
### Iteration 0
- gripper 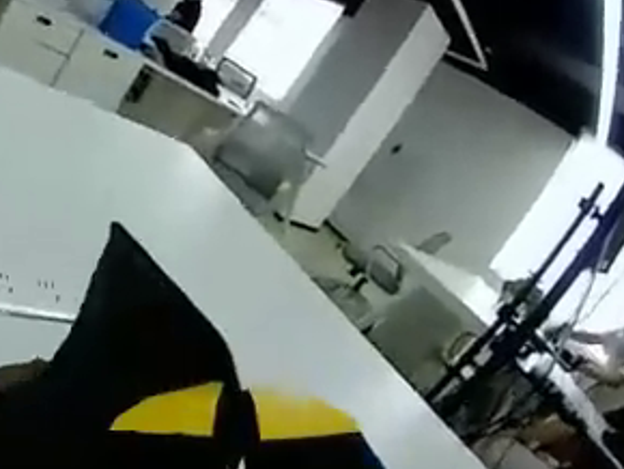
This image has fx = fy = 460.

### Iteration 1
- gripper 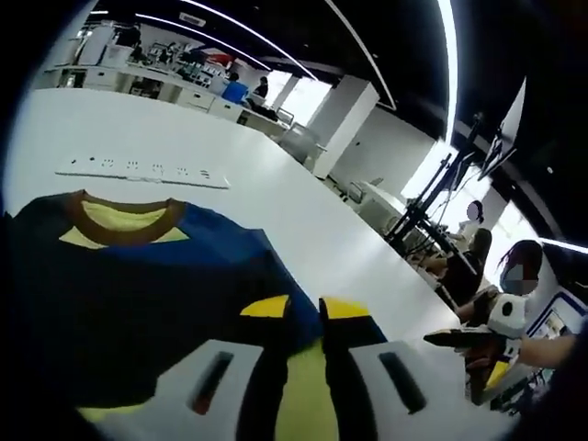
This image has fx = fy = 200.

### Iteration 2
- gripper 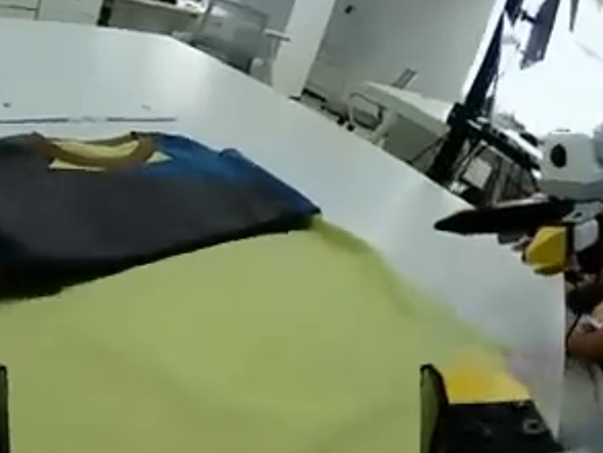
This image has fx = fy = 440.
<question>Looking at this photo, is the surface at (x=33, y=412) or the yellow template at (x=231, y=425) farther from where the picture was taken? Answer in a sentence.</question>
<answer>Depth comparison of the surface at (x=33, y=412) and the yellow template at (x=231, y=425): the farther is the yellow template at (x=231, y=425).</answer>
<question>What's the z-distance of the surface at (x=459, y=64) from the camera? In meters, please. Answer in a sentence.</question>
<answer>The image puts the surface at (x=459, y=64) at a depth of 4.50 m.</answer>
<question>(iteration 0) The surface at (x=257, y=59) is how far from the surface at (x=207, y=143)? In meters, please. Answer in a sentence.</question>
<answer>Measured in 3D, the distance from the surface at (x=207, y=143) to the surface at (x=257, y=59) is 3.43 m.</answer>
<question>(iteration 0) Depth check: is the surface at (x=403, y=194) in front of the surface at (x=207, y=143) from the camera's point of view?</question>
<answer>No.</answer>
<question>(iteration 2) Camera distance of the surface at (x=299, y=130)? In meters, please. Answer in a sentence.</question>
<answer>As far as I can tell, the surface at (x=299, y=130) is 0.74 m from the camera.</answer>
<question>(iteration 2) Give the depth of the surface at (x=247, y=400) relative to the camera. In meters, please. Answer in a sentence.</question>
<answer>The surface at (x=247, y=400) appears at a camera distance of 0.22 m.</answer>
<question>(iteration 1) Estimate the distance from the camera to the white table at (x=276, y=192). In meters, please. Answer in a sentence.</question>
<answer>The white table at (x=276, y=192) has a depth from the camera of 0.39 m.</answer>
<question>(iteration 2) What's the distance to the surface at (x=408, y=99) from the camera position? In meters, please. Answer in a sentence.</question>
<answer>Along the camera's viewing axis, the surface at (x=408, y=99) is 2.32 m out.</answer>
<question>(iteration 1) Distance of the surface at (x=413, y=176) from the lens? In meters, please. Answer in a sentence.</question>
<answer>The estimated depth of the surface at (x=413, y=176) from the camera is 4.06 m.</answer>
